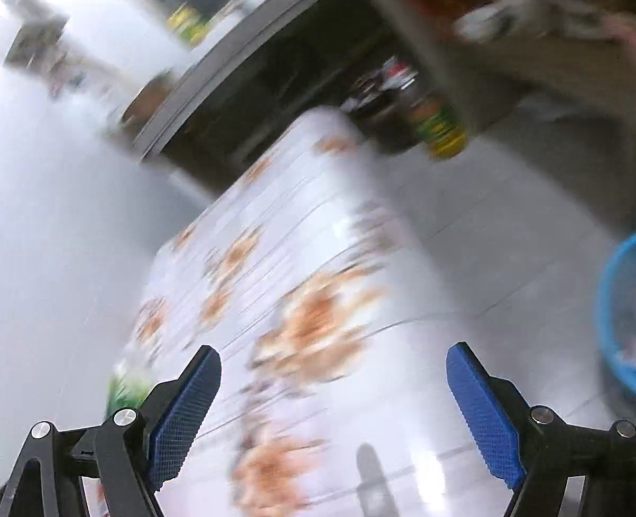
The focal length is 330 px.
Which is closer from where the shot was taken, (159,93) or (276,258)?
(276,258)

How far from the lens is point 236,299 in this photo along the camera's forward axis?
0.42m

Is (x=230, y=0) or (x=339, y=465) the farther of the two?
(x=230, y=0)

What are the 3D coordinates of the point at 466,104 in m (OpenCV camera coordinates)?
(0.470, -0.500, 0.885)

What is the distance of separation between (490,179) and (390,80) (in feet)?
1.45

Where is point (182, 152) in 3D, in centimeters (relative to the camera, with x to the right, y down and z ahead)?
(-61.2, -47.5, 131.2)

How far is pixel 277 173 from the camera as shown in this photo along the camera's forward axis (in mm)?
581

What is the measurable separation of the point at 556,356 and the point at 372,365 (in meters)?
0.51

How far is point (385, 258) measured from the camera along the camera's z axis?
0.29 m

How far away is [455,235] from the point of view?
0.82m

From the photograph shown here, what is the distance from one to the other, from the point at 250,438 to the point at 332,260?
0.603ft

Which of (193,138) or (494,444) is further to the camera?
(193,138)

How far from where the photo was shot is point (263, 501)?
20.1 centimetres

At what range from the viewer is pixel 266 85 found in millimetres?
1288

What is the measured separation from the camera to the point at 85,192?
785mm

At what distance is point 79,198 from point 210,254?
1.787ft

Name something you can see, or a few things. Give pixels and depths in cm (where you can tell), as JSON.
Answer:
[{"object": "oil bottle", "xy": [438, 125], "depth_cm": 92.4}, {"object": "blue trash basket", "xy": [616, 335]}]

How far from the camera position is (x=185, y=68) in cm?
135.5
